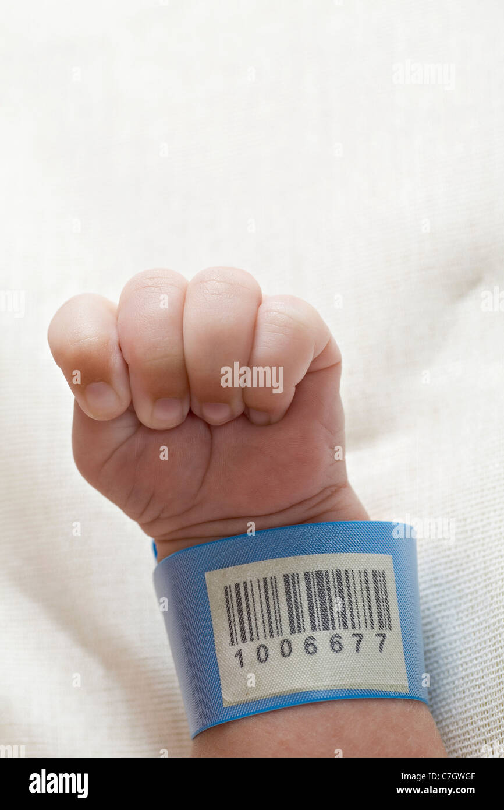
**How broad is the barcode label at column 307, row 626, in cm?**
2.7

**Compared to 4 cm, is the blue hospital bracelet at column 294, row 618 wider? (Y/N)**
N.

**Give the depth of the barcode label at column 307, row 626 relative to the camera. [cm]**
16.2

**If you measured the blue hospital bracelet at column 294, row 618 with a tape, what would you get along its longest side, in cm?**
3.6

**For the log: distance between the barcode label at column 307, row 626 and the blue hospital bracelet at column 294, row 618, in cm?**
0.2

